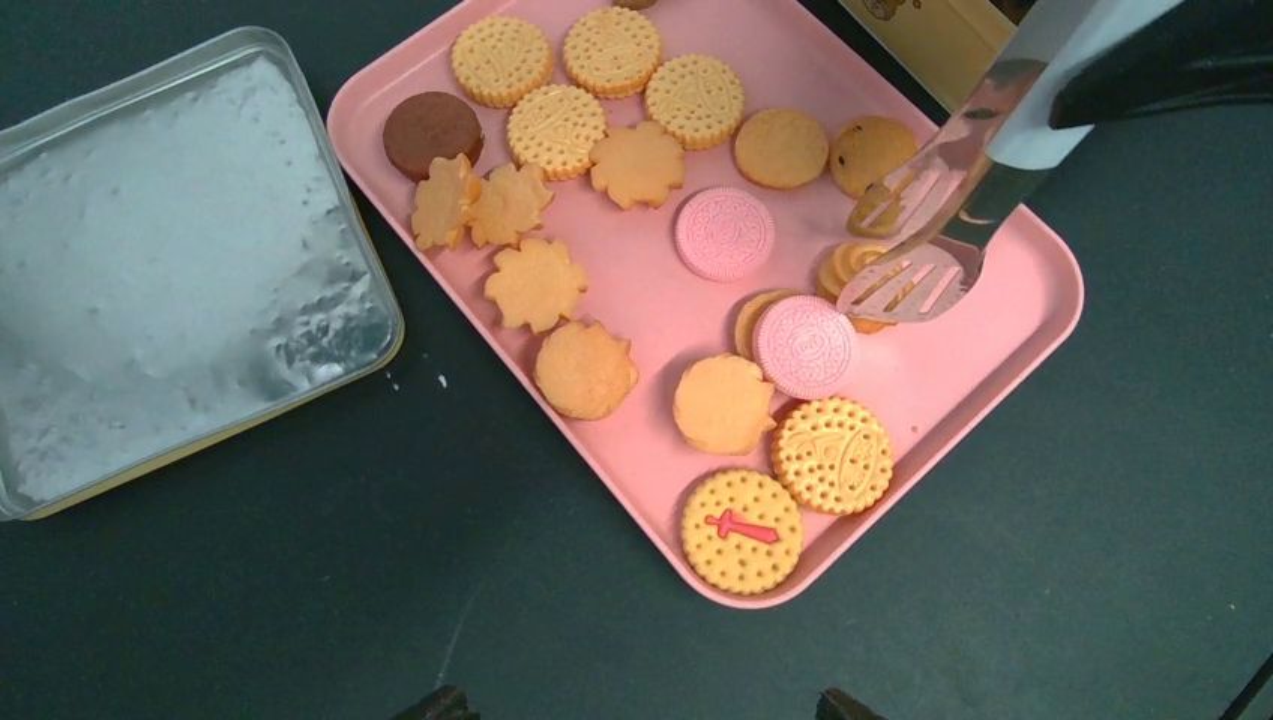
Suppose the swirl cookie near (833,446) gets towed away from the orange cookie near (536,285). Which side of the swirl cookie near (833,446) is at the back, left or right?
left
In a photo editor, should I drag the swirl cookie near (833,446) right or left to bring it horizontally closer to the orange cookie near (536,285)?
left
